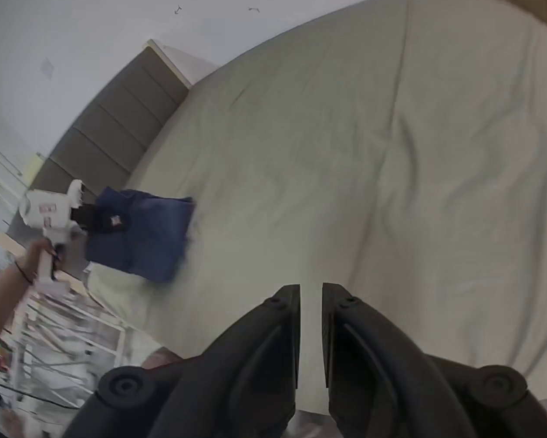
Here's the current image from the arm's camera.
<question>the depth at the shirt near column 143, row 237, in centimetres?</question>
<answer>44.8</answer>
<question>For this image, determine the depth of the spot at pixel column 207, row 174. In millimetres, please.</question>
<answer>542</answer>
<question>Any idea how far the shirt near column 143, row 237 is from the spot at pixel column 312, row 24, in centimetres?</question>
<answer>95.2</answer>
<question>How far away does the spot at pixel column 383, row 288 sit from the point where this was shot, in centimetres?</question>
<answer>23.1</answer>
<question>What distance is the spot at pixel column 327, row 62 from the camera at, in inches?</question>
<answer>20.2</answer>
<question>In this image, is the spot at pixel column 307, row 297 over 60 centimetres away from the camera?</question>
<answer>No</answer>
